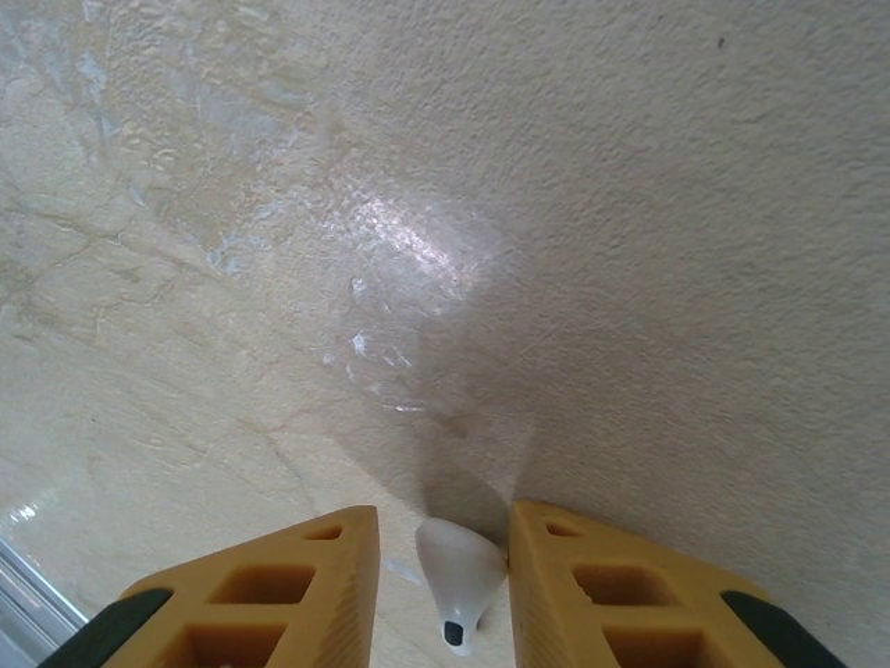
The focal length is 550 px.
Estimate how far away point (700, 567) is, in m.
0.070
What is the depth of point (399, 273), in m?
0.083
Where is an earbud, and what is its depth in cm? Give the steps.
Position in the image: (465, 567)
Endpoints: (433, 591), (505, 569)
Size in the image = √((505 - 433)² + (591 - 569)²) = 75 px
Real size ≈ 1.3 cm
Distance = focal length × real size / size in the image = 550 × 1.3 / 75 = 9.5 cm
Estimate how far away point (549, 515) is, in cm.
8.5
